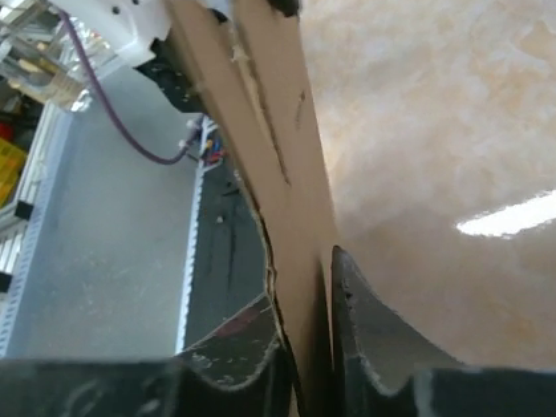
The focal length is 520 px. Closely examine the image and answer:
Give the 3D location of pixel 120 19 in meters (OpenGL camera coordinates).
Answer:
(-0.137, 0.165, -0.463)

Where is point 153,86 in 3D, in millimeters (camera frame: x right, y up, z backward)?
(-184, 181, -792)

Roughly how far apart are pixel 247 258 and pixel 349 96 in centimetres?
18.8

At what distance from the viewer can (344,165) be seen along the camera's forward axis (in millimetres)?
481

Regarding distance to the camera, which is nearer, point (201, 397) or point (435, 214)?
point (201, 397)

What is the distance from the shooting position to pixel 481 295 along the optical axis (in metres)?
0.35

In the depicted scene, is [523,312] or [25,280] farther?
[25,280]

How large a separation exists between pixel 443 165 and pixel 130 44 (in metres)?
0.29

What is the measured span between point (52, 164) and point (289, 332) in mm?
906

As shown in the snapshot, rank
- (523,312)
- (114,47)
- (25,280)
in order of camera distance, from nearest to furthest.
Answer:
1. (523,312)
2. (114,47)
3. (25,280)

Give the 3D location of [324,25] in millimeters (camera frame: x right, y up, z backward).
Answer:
(54, 210, -589)

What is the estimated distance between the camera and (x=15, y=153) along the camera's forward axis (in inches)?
124.26

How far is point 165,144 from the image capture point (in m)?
0.70

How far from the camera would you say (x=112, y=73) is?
914 millimetres

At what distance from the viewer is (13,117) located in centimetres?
314.3

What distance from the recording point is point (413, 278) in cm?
38.8

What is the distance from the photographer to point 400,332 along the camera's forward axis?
0.09 meters

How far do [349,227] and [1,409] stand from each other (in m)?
0.42

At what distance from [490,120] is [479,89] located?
1.33 inches

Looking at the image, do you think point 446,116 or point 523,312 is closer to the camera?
point 523,312

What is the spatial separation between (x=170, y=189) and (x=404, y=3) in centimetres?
34.5

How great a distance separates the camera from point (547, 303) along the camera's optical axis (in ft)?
1.04

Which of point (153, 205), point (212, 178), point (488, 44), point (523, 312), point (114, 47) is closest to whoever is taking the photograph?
point (523, 312)
